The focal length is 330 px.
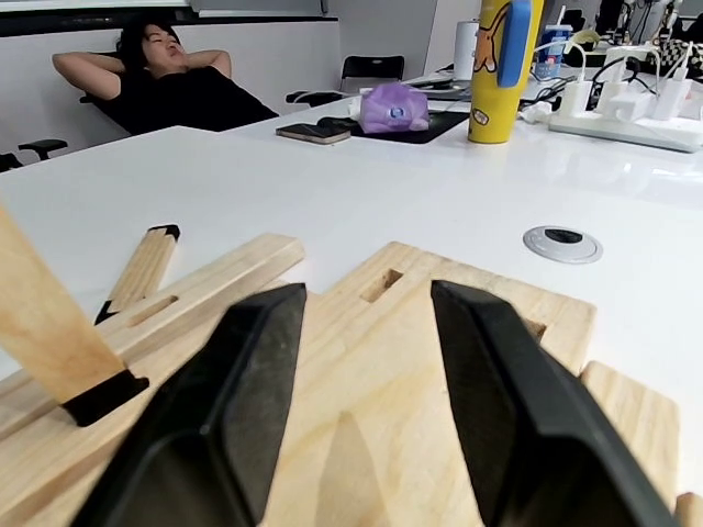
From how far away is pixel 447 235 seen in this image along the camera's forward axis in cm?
29.8

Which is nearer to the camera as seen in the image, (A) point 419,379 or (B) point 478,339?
(B) point 478,339

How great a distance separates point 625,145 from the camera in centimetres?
50.2

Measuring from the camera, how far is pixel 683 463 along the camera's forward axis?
13.4 centimetres

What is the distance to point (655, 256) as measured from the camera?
258 mm

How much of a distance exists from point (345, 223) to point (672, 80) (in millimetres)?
552

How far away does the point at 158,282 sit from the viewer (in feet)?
0.804

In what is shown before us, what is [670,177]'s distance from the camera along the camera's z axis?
393 mm

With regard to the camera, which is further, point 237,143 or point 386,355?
point 237,143

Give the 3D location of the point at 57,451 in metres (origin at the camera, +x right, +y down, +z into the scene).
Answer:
(-0.118, 0.069, 0.131)

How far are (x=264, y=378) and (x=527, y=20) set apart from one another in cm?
52.7

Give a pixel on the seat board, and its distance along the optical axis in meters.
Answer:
(374, 406), 0.136 meters

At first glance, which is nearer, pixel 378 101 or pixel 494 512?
pixel 494 512

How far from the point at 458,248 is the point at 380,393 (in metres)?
0.173

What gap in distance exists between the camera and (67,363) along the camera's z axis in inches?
5.01

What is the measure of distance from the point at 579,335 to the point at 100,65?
5.461 feet

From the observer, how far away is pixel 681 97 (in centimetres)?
48.5

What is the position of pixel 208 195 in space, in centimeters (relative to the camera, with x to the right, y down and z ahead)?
(-17.5, -9.8, 39.3)
